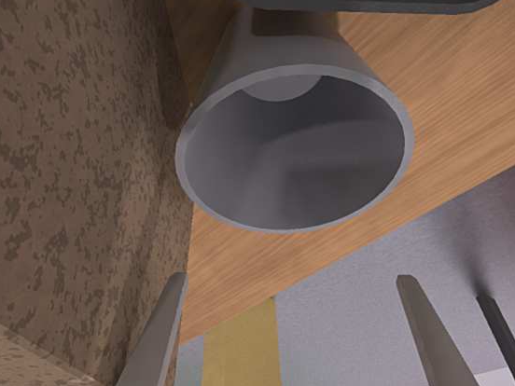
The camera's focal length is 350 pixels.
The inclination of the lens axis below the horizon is 39 deg.
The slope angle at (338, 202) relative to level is 81 deg.
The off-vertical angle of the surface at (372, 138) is 9 deg.
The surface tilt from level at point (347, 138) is 81 deg.
